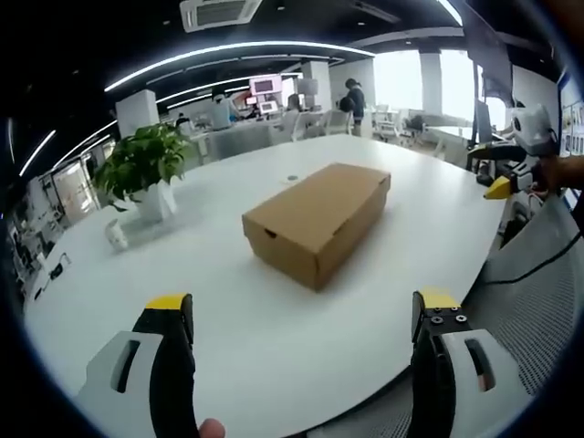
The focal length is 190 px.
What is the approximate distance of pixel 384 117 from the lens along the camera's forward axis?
3.999 m

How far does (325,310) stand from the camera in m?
0.249

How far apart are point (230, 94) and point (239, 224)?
676.0 centimetres

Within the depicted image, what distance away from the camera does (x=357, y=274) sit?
29.8 cm

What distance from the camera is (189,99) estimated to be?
5068 millimetres

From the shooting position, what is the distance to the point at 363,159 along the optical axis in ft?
2.590

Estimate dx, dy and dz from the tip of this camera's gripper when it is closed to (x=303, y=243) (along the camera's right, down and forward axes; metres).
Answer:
(0.007, -0.011, 0.122)

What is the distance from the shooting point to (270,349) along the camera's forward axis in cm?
20.3

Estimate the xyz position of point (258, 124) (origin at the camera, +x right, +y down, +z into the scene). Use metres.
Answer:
(-0.268, -0.572, 1.153)

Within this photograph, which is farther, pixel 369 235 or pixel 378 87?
pixel 378 87

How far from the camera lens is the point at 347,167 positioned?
0.456m

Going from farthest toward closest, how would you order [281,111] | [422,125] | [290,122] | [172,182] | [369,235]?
[422,125] → [281,111] → [290,122] → [172,182] → [369,235]

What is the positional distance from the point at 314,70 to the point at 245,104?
2.452 m

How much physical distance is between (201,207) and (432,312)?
24.63 inches

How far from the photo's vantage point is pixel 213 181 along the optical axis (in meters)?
0.763

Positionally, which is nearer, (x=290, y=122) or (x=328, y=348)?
(x=328, y=348)

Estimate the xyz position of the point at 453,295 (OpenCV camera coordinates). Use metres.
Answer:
(0.247, 0.134, 0.217)

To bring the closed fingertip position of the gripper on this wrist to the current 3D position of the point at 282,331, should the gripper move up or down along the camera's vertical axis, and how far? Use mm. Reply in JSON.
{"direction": "down", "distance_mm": 111}

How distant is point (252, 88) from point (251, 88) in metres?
0.017

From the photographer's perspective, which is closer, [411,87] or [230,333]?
[230,333]

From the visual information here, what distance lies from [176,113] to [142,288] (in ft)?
23.609

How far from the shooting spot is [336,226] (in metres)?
0.268

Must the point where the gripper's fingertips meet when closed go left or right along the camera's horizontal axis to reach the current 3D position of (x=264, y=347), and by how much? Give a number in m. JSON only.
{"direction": "left", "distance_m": 0.044}

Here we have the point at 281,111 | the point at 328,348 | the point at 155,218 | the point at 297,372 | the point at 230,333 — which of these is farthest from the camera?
the point at 281,111

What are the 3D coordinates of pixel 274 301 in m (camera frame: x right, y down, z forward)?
(-0.039, 0.136, 0.271)

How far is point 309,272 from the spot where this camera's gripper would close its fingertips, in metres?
0.140

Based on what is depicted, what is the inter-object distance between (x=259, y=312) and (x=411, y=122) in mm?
4858
